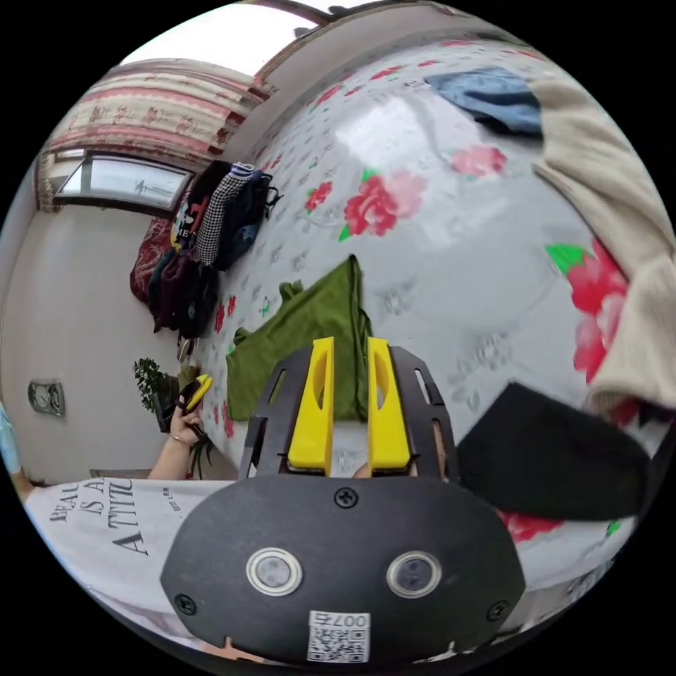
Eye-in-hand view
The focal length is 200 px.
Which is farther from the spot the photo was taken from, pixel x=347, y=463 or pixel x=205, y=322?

pixel x=205, y=322

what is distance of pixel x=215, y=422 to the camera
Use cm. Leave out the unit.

89

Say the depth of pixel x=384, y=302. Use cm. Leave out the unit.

30

